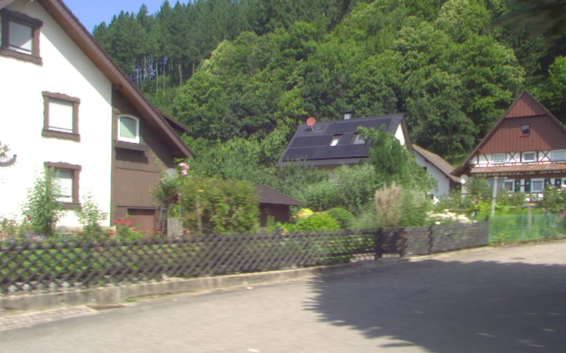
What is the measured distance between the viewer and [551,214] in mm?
21751

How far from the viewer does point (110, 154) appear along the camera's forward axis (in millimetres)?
20109

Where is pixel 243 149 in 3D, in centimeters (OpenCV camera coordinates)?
(-377, -243, 4700)

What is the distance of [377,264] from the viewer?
12863mm

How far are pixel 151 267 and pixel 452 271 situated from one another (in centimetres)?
711

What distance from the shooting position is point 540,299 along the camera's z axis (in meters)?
7.92

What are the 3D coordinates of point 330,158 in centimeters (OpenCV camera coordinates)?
(417, -147, 4331)

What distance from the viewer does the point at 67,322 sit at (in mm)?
7074

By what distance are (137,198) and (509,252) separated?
573 inches

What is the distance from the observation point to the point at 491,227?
17.2 m

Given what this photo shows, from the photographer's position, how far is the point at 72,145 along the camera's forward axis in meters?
18.9

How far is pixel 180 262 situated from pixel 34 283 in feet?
9.85

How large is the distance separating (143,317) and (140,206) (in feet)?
47.3

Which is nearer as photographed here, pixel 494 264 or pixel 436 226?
pixel 494 264

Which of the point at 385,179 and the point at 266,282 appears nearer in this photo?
the point at 266,282

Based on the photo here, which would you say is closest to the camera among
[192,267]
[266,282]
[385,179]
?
[192,267]

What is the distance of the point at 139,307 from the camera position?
8.06 meters

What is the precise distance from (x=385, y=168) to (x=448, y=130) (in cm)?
6403

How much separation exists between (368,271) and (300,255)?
5.64ft

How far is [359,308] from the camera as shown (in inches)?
303

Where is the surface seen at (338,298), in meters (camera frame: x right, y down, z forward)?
(0.98, 2.07, 8.48)

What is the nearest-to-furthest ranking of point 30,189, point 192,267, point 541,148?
point 192,267 < point 30,189 < point 541,148
